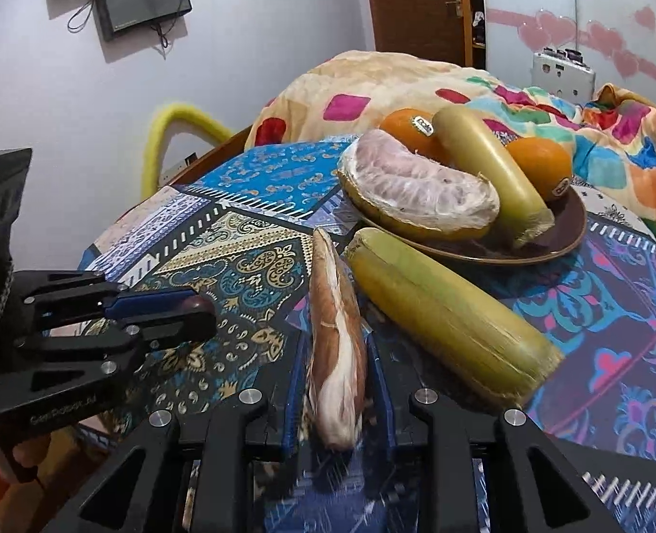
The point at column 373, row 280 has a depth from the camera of 5.3 inches.
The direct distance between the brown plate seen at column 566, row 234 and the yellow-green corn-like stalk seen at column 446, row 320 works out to 5.1 inches.
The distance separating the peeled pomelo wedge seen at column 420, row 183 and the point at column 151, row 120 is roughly 50.0 inches.
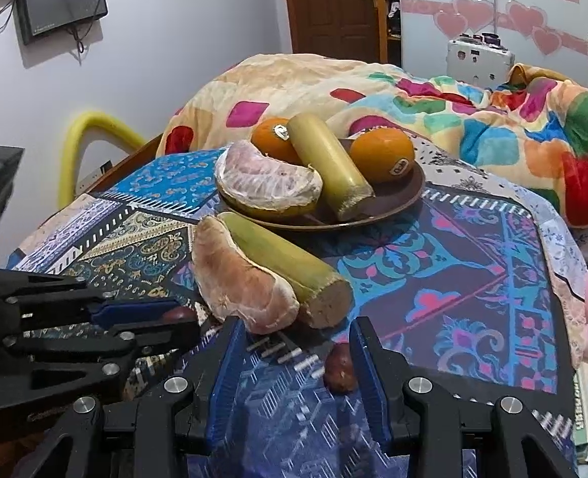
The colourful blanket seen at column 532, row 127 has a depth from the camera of 22.6 inches.
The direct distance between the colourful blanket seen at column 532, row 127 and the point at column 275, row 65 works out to 27.8 inches.
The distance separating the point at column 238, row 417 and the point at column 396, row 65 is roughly 86.4 inches.
